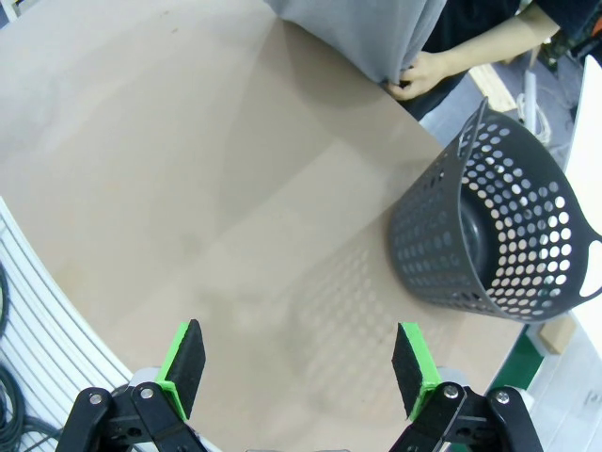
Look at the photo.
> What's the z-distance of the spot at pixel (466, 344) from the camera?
around 485 millimeters
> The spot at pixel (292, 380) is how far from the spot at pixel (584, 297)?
around 385 millimeters
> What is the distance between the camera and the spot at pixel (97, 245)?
around 401 millimeters
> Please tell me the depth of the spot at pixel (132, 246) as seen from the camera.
around 412 millimeters
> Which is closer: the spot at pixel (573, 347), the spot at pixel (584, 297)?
the spot at pixel (584, 297)
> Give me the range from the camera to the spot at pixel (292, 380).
around 421 millimeters
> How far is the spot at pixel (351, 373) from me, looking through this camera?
around 439 millimeters
